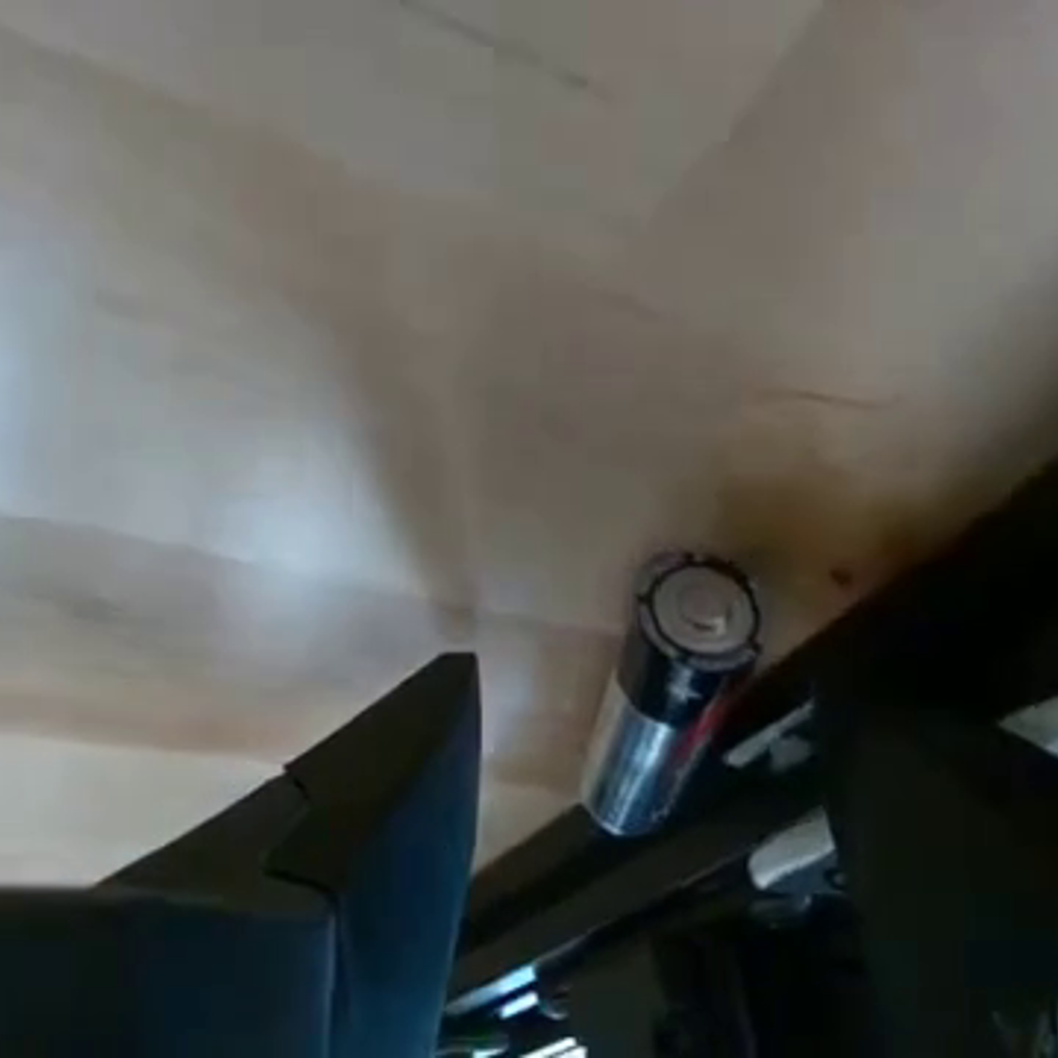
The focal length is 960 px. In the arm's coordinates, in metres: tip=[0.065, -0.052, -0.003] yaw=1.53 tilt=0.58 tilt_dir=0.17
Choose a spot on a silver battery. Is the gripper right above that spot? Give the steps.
Silver battery: at (665, 697)
Going straight down, the gripper lands at: (644, 703)
Offset right in the picture: about 0.002 m
Offset up in the picture: about 0.003 m
Picture right, in the arm's axes = (cos(yaw), sin(yaw)) = (cos(1.53), sin(1.53)) = (0.041, 0.999)
Picture up, in the arm's axes = (-sin(yaw), cos(yaw)) = (-0.999, 0.041)
Move = offset right * picture right + offset up * picture up = 0.002 * (0.041, 0.999) + 0.003 * (-0.999, 0.041) = (-0.003, 0.002) m
New position = tip + move = (0.065, -0.052) + (-0.003, 0.002) = (0.062, -0.050) m
Length of the move = sqrt((-0.003)^2 + 0.002^2) = 0.004 m
Lined up (within 0.02 m)? 0.004 < 0.02, so yes
